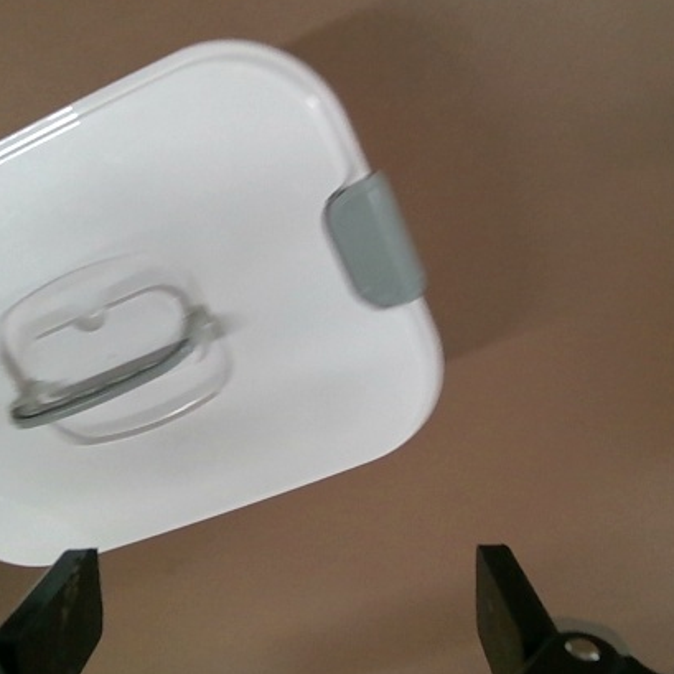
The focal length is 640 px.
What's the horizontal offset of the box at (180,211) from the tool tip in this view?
Roughly 6.3 centimetres left.

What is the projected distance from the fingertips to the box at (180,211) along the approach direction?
Still 17.0 centimetres.

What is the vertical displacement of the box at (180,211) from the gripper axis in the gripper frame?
I'd say 9.9 centimetres up.

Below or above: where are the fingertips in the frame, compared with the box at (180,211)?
In the frame, the fingertips are below the box at (180,211).

